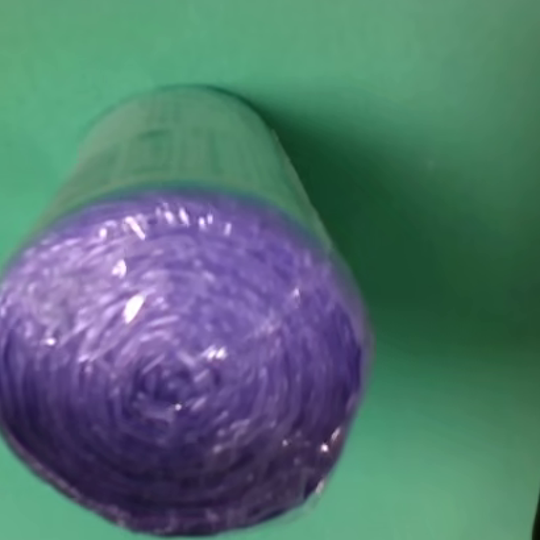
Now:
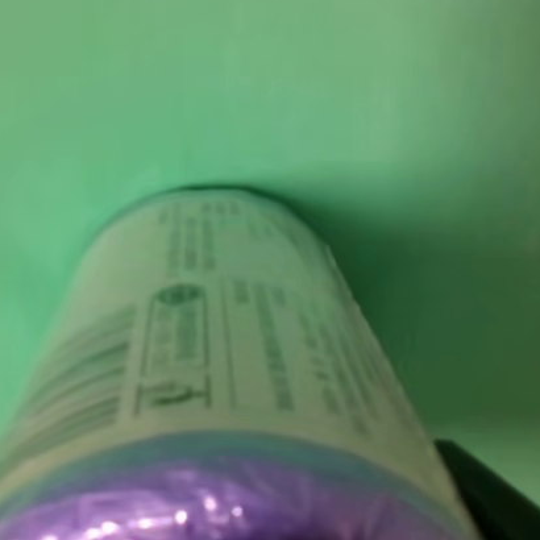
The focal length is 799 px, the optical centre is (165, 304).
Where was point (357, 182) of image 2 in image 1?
[302, 94]
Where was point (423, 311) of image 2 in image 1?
[357, 200]
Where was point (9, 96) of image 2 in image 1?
[25, 30]
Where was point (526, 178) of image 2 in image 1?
[433, 88]
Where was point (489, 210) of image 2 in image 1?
[405, 115]
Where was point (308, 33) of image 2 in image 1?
out of view
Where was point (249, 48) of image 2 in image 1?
out of view
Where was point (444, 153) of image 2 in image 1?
[369, 69]
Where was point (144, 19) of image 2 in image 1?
out of view
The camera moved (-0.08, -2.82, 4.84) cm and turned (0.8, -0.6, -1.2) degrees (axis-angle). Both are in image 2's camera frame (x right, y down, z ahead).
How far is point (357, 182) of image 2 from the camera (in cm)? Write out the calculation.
Same point in image 1: (302, 94)
Lens distortion: small
With the camera's turn undone = (302, 94) rotated by (-0.8, 0.6, 1.2) degrees = (314, 108)
Shift in y = 108 - 182 = -74 px
Pixels from centre = 108 - 304 = -196 px
Depth = (focal length * move down - pixels from centre * move ahead) / shift = (799 * (-2.82) - (-196) * 4.84) / (-74) = (-2253.18 - (-948.64)) / (-74) = -1304.54 / (-74) = 17.6 cm
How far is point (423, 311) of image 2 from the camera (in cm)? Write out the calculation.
Same point in image 1: (357, 200)
Lens distortion: small
With the camera's turn undone = (357, 200) rotated by (-0.8, 0.6, 1.2) degrees = (368, 215)
Shift in y = 215 - 311 = -96 px
Pixels from centre = 215 - 304 = -89 px
Depth = (focal length * move down - pixels from centre * move ahead) / shift = (799 * (-2.82) - (-89) * 4.84) / (-96) = (-2253.18 - (-430.76)) / (-96) = -1822.42 / (-96) = 19.0 cm
